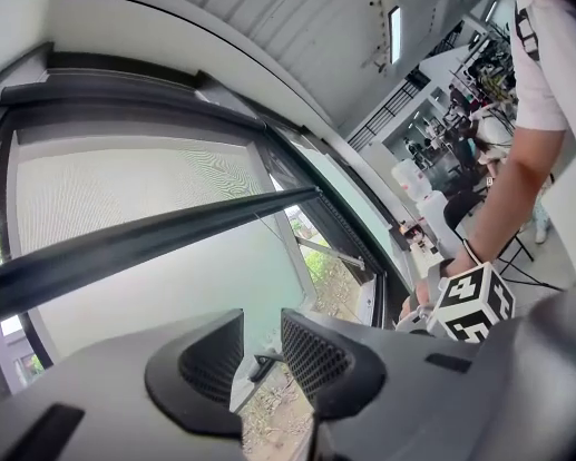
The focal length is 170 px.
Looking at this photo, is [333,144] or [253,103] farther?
[333,144]

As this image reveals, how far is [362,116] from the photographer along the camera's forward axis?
3.65 meters

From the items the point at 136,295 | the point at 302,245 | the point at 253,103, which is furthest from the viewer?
the point at 253,103

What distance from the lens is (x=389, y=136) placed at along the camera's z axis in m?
3.62

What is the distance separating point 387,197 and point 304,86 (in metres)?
2.29

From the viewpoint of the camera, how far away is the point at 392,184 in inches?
110.96

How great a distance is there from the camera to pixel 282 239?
731mm

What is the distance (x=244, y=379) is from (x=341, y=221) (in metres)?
0.61

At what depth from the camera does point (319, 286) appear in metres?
0.76

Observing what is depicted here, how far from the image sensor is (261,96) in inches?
52.44

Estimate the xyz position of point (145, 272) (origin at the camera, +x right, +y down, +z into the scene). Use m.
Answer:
(-0.300, 0.092, 0.277)

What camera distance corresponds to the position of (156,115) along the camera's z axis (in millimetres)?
291

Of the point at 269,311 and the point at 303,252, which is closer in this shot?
the point at 269,311

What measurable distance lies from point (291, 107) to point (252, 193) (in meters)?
1.76

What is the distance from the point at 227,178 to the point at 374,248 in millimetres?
602

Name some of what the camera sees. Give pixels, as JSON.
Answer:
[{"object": "pale mesh blind", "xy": [132, 180]}, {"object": "bar", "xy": [132, 246]}]

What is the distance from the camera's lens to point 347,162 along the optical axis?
310.0cm

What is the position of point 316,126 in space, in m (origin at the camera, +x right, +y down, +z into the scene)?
(0.524, -1.746, 2.575)
